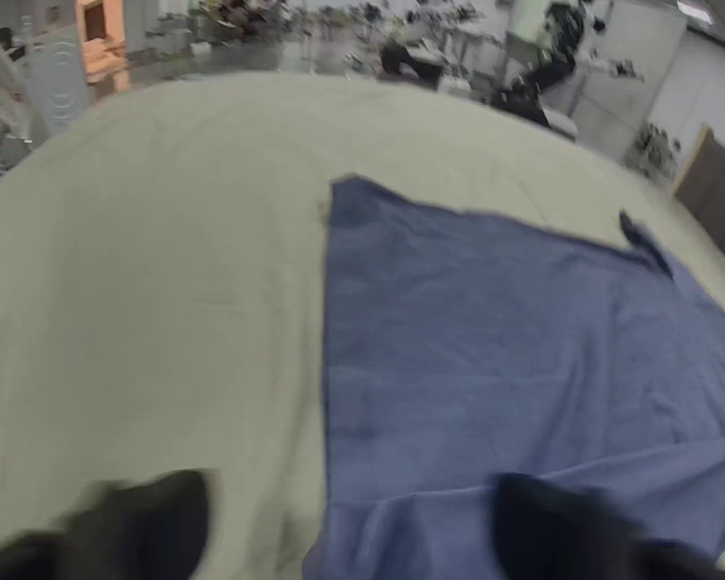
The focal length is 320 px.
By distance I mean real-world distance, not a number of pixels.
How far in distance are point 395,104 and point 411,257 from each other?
450mm

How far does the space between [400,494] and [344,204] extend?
0.208 m

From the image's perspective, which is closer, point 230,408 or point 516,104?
point 230,408

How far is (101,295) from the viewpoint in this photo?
0.556 feet

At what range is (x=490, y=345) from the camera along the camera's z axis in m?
0.188

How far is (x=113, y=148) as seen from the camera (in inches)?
12.91

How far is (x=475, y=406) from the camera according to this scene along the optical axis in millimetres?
158

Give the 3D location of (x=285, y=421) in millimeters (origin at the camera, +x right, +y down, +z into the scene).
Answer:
(-36, 61, 138)

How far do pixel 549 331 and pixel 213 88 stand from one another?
70.0 centimetres

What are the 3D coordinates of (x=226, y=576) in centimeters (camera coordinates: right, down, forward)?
(-5.6, 11.4, 8.6)

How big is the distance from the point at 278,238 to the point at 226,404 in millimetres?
126

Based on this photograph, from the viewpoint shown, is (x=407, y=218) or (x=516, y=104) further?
(x=516, y=104)

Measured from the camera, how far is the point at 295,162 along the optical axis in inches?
12.24

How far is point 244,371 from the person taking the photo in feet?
0.500

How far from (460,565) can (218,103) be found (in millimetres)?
633

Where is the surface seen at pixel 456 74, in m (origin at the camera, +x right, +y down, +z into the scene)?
(1.149, -2.686, 3.319)

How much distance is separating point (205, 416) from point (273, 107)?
473 mm

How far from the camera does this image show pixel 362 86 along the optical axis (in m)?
0.620

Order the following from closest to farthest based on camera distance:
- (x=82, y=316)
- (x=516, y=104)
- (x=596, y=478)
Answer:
(x=596, y=478) → (x=82, y=316) → (x=516, y=104)

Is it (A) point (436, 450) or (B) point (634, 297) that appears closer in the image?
(A) point (436, 450)

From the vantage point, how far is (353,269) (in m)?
0.213

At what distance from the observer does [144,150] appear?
318 millimetres

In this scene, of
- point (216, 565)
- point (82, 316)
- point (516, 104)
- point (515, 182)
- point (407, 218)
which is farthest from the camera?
point (516, 104)
